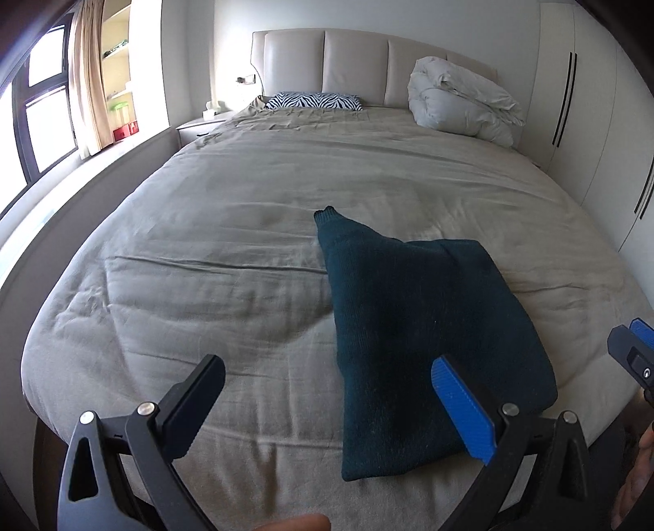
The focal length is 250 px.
Q1. Report the depth value at point [194, 390]. Round it.
A1. ~7 cm

Q2. Estimate the distance that separates point [400, 456] and point [140, 119]. Round it.
A2. ~244 cm

Q3. By what amount is point [140, 119] deeper than point [190, 331]? Round it.
A3. ~106 cm

Q4. Could you check which is nearer to the camera, point [182, 424] or point [248, 454]?
A4. point [182, 424]

Q5. the depth at point [400, 456]? Round it.
A5. ~12 cm

Q6. Can you measure point [190, 331] to point [381, 75]? Round it.
A6. ~200 cm

